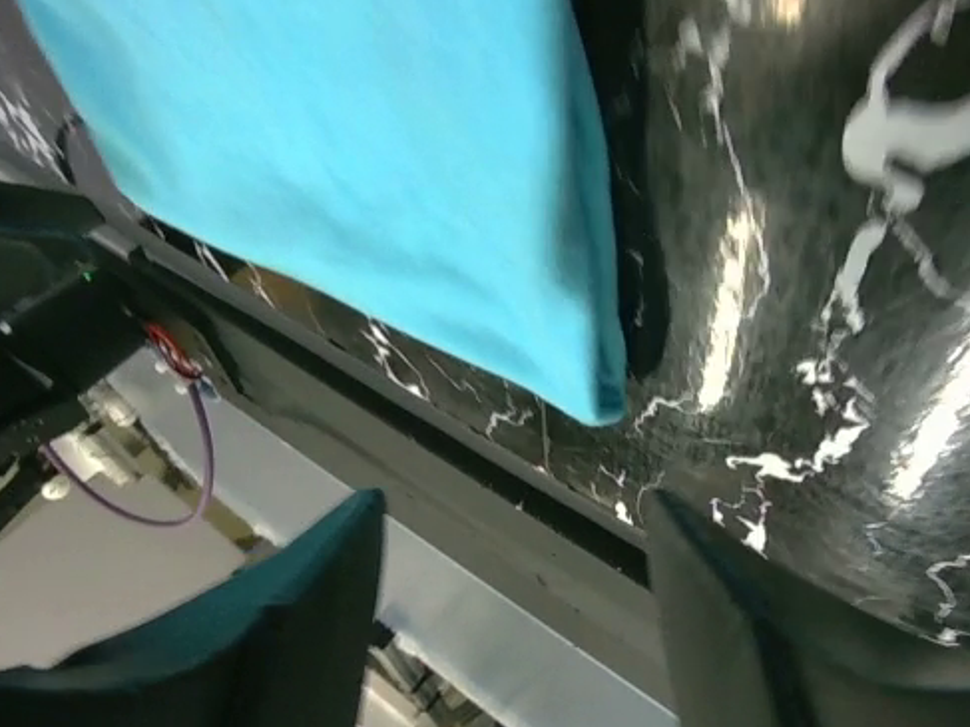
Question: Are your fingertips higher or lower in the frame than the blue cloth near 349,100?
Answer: lower

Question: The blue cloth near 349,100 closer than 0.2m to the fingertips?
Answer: yep

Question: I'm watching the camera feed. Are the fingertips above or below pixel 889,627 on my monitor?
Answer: above

